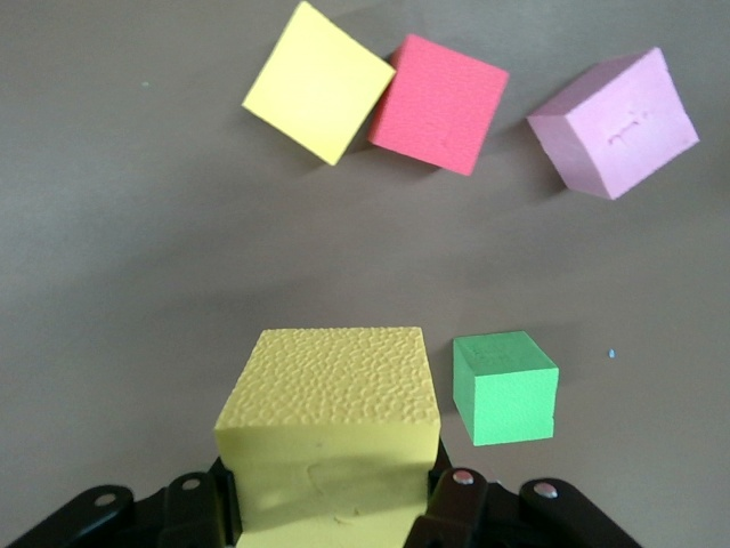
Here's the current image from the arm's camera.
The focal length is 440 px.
Operator: Before I do anything, I need to know how wide the red block at x=438, y=105 is. A rough figure will do. Tell me briefly.
Robot: Close to 6 cm.
Operator: If I'm looking through this camera, how far away is the red block at x=438, y=105? A rough figure will do. Tell me briefly.
Robot: Looks like 25 cm.
Operator: Need depth of the pink block at x=614, y=122 from the camera. A rough figure will do. Tell me briefly.
Robot: That's 25 cm.
